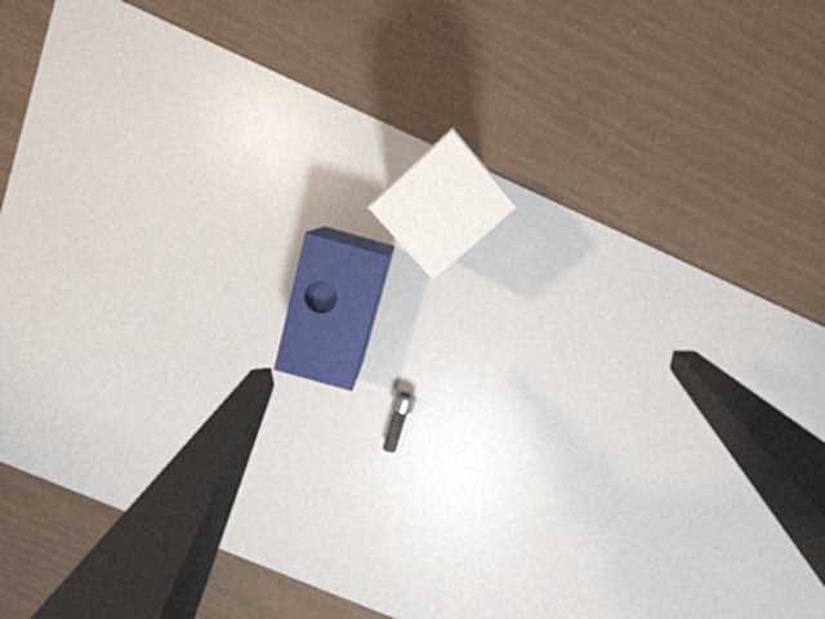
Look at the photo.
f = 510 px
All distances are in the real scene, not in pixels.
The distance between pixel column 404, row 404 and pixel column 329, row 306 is 6.8 centimeters.
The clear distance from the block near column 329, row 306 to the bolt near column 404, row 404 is 2.2 centimeters.
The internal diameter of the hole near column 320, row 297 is 1.4 centimeters.
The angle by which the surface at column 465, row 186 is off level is 0°.
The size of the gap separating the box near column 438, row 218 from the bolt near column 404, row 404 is 7.5 centimeters.
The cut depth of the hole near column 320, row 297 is 0.7 centimeters.
